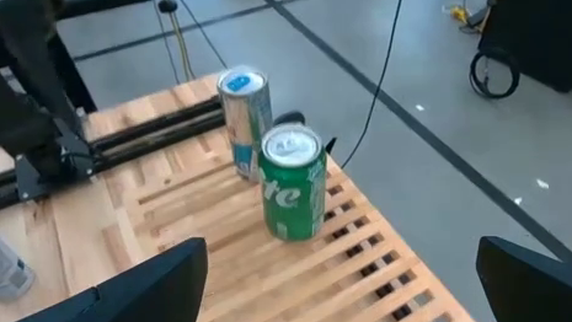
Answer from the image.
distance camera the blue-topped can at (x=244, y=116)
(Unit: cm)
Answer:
43.0 centimeters.
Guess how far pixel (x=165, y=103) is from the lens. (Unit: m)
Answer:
0.895 meters.
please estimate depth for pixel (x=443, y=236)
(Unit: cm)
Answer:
155.4 centimeters.
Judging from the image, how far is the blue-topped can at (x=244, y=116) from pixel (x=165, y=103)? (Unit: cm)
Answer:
51.9 centimeters.
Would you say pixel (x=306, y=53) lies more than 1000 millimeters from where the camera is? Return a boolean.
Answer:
True
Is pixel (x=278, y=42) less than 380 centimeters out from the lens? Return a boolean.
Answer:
True
